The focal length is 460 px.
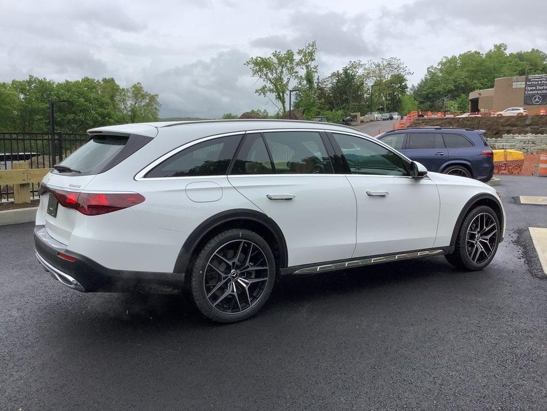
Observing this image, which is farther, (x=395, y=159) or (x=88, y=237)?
(x=395, y=159)

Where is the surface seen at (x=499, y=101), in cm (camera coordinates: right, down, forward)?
(3454, -1586, 6975)

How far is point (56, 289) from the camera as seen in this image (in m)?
4.85

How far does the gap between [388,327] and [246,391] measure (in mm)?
1513

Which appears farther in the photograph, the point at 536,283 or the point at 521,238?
the point at 521,238

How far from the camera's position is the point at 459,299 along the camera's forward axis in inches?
180

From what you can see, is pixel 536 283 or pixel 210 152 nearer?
pixel 210 152

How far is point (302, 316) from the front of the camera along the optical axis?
4.15 m

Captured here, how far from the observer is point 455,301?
14.8 feet

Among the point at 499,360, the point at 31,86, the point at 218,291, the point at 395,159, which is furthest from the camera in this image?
the point at 31,86

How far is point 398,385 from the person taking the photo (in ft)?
9.76

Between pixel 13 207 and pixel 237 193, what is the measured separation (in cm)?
724

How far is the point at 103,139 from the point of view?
407 centimetres

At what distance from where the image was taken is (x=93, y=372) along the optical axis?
3145 millimetres

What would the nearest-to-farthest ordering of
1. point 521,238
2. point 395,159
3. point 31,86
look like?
1. point 395,159
2. point 521,238
3. point 31,86

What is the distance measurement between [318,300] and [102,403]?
233 cm

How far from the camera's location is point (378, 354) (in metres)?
3.41

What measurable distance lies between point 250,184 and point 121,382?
6.01 ft

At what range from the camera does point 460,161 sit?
1226 centimetres

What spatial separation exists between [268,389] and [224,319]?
1033 millimetres

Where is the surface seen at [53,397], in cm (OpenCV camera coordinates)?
(-136, 119, 283)

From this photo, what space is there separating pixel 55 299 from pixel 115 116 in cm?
7655

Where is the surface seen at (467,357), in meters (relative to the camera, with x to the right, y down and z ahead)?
(1.42, 1.11, 3.35)
